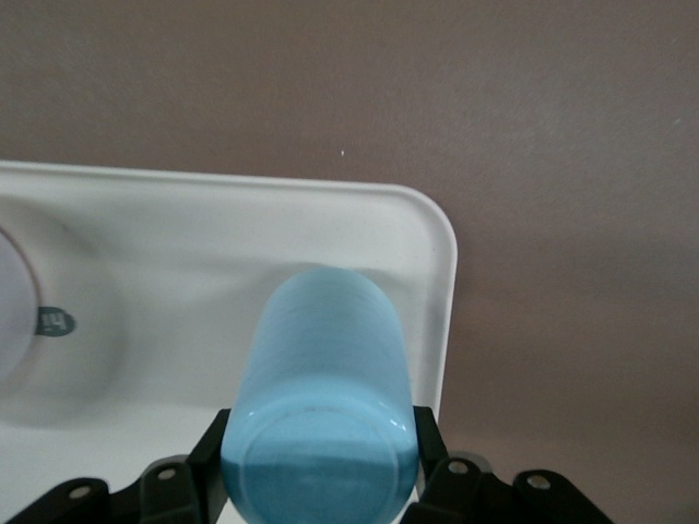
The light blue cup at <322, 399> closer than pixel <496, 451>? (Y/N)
Y.
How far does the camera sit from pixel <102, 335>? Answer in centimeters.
21
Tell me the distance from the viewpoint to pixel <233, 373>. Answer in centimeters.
22
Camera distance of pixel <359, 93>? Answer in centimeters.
19
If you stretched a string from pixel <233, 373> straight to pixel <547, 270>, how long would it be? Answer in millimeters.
171
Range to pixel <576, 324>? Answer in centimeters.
22
